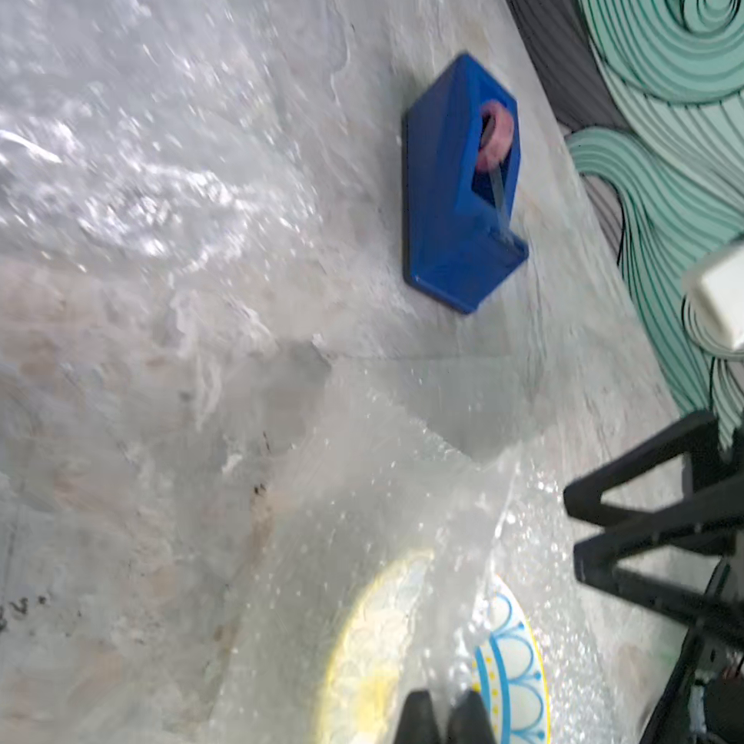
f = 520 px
Depth comparison of the bowl and the blue tape dispenser: the farther is the blue tape dispenser.
From the image, the width of the blue tape dispenser is estimated at 81 millimeters.
